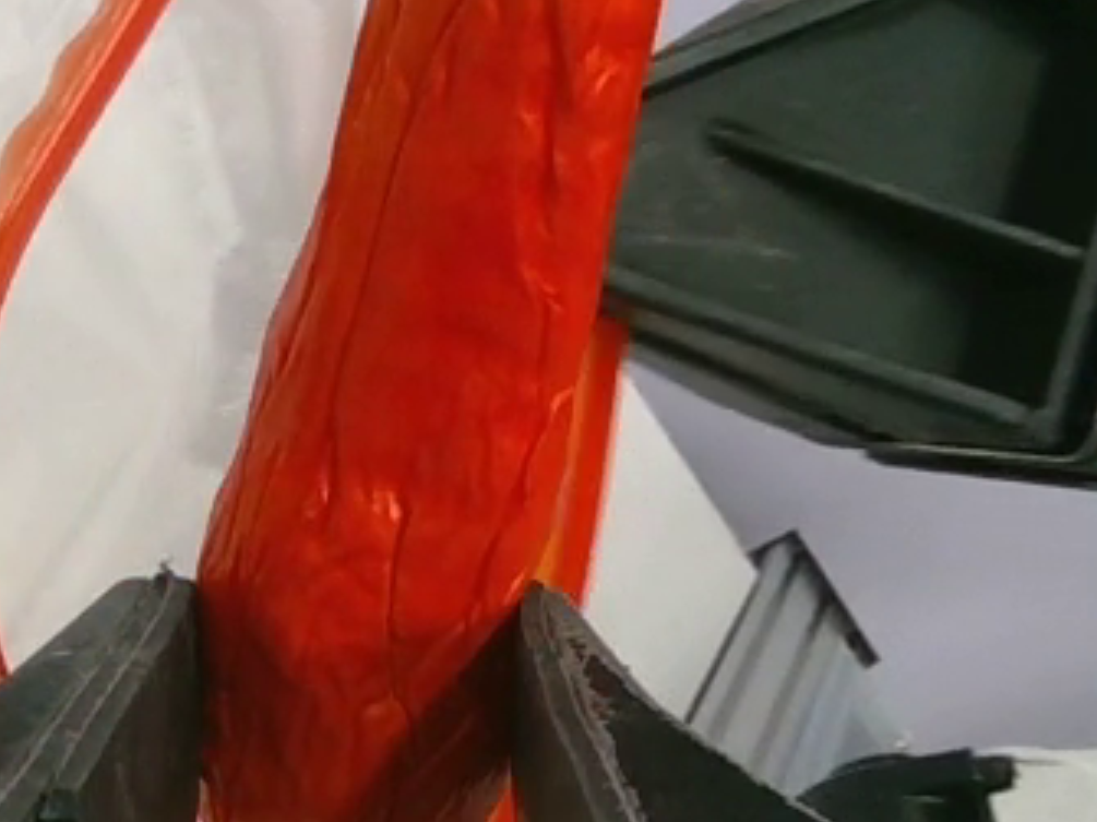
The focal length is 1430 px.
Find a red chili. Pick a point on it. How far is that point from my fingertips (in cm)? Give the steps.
Where the fingertips would meet: at (354, 610), depth ~ 14.9 cm
Red chili: at (394, 483), depth ~ 12.6 cm
Forward = object depth - fingertip depth = 12.6 - 14.9 = -2.3 cm
Right of the fingertips ~ 0.4 cm
Down from the fingertips ~ -1.4 cm
Total distance = sqrt(forward**2 + right**2 + down**2) = sqrt((-2.3)**2 + 0.4**2 + (-1.4)**2) = 2.7 cm
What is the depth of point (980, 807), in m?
0.49
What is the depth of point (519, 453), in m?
0.13
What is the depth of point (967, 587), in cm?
79.5
